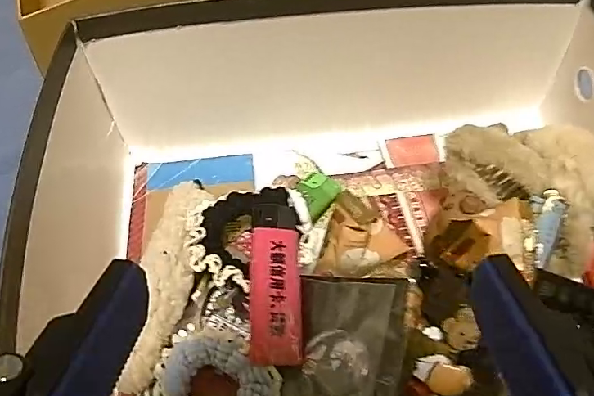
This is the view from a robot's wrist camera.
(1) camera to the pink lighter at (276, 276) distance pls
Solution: The pink lighter at (276, 276) sits 221 millimetres from the camera.
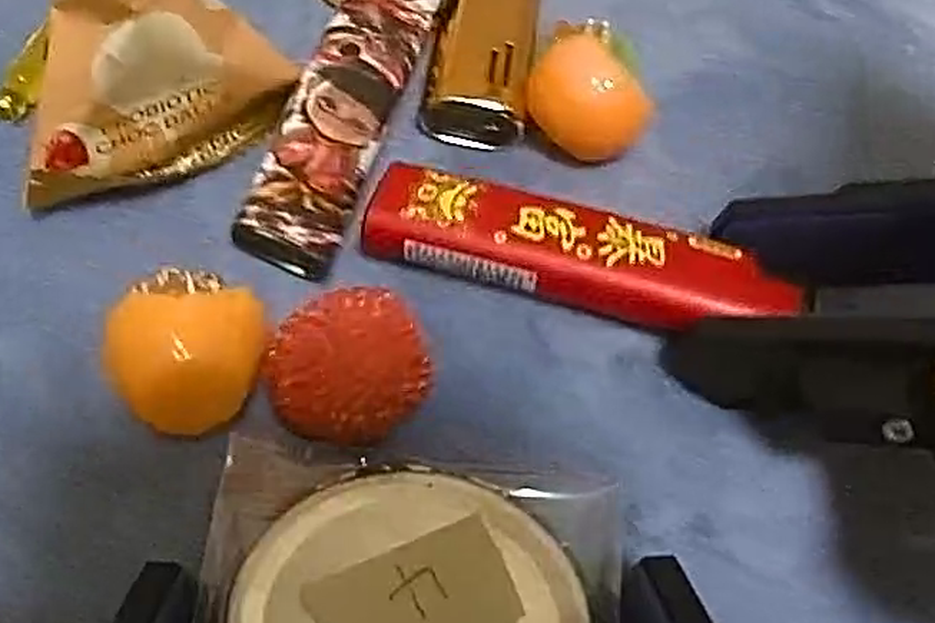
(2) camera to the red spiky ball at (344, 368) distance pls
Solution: The red spiky ball at (344, 368) sits 128 millimetres from the camera.
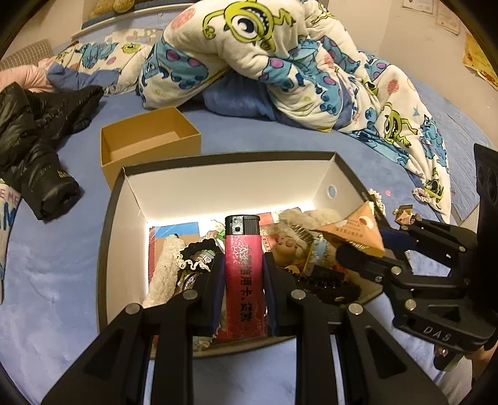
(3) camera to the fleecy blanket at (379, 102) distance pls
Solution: The fleecy blanket at (379, 102) sits 527 millimetres from the camera.
